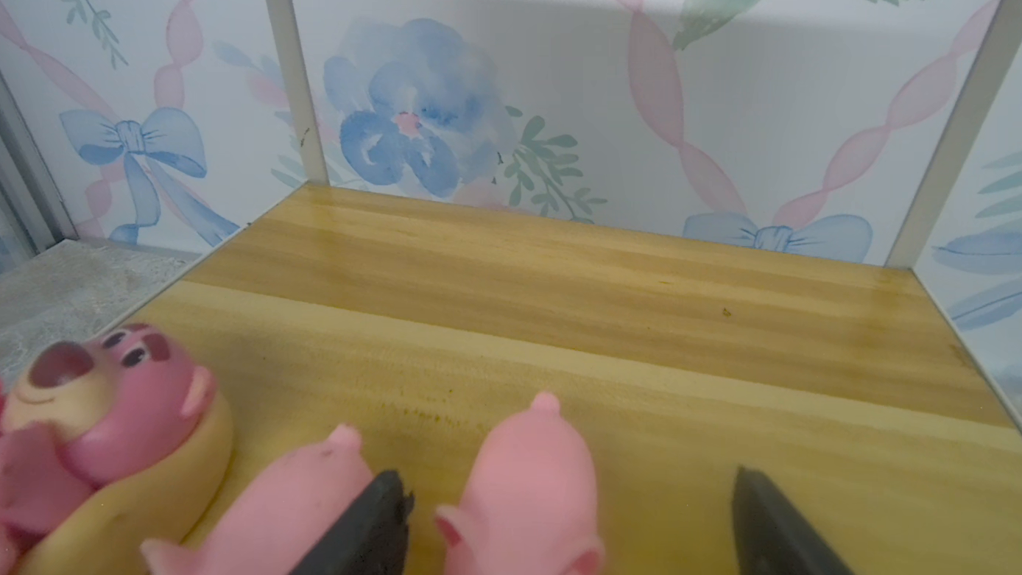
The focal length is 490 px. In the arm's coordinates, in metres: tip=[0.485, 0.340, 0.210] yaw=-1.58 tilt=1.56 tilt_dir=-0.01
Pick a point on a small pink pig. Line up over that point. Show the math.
Small pink pig: pixel (524, 532)
Going straight down, the gripper lands at: (578, 520)
Gap right in the image: about -0.010 m
Gap up in the image: about -0.003 m
Image right, in the arm's axes = (cos(yaw), sin(yaw)) = (cos(-1.58), sin(-1.58)) = (-0.009, -1.000)
Image up, in the arm's axes = (-sin(yaw), cos(yaw)) = (1.000, -0.009)
Move = gap right * image right + gap up * image up = -0.010 * (-0.009, -1.000) + (-0.003) * (1.000, -0.009) = (-0.003, 0.010) m
Target = tip + move = (0.485, 0.340) + (-0.003, 0.010) = (0.482, 0.350) m
Distance to move = sqrt((-0.003)^2 + 0.010^2) = 0.010 m
Lined up before moving (within 0.02 m)? 0.010 < 0.02, so yes
